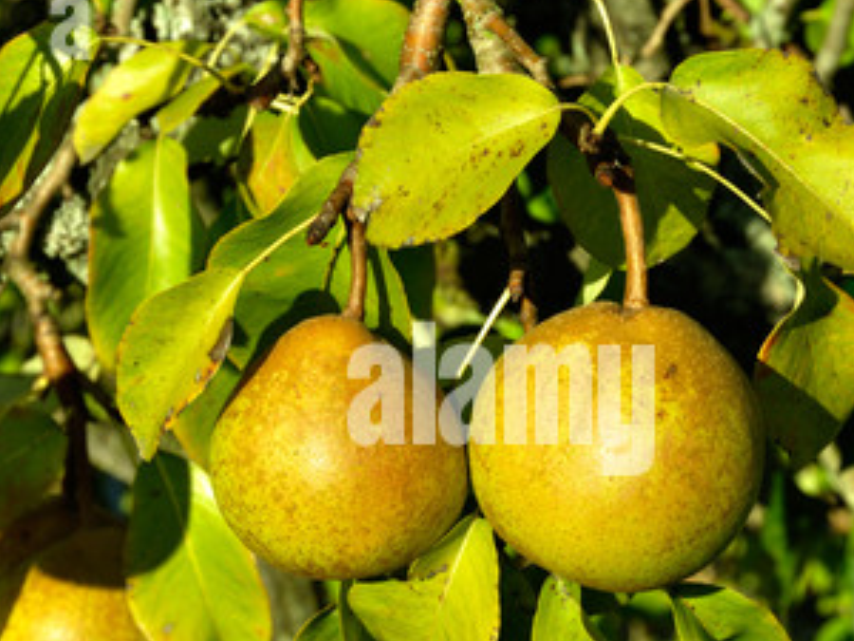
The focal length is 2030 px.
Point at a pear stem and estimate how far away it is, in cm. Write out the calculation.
Location: (633, 246)
Edges: (630, 178), (639, 306)
Size in pixels = sqrt((639 - 630)^2 + (306 - 178)^2) = 128 px
Physical size: about 2.9 cm
Depth = focal length * physical size / size in pixels = 2030 * 2.9 / 128 = 46.0 cm
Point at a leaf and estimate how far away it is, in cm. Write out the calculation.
Location: (203, 314)
Edges: (123, 417), (337, 155)
Size in pixels = sqrt((337 - 123)^2 + (417 - 155)^2) = 338 px
Physical size: about 7.6 cm
Depth = focal length * physical size / size in pixels = 2030 * 7.6 / 338 = 45.6 cm
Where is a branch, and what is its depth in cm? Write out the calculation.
Location: (49, 326)
Edges: (66, 138), (83, 517)
Size in pixels = sqrt((83 - 66)^2 + (517 - 138)^2) = 379 px
Physical size: about 11.6 cm
Depth = focal length * physical size / size in pixels = 2030 * 11.6 / 379 = 62.1 cm
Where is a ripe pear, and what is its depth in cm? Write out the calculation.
Location: (616, 445)
Edges: (471, 428), (761, 462)
Size in pixels = sqrt((761 - 471)^2 + (462 - 428)^2) = 292 px
Physical size: about 6.4 cm
Depth = focal length * physical size / size in pixels = 2030 * 6.4 / 292 = 44.5 cm
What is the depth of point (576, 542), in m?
0.44
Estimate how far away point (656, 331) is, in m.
0.45
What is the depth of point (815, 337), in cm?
46.4
